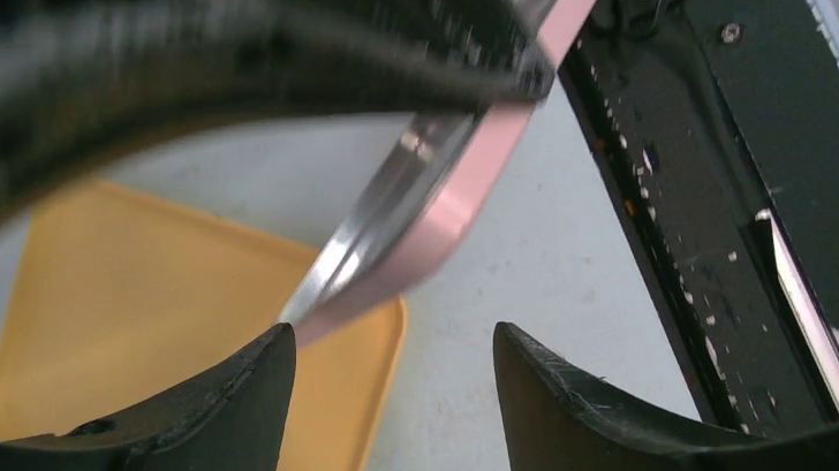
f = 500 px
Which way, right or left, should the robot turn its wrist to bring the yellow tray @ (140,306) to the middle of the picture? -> Left.
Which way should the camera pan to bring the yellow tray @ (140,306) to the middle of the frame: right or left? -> Left.
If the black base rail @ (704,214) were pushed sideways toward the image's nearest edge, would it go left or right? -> Right.
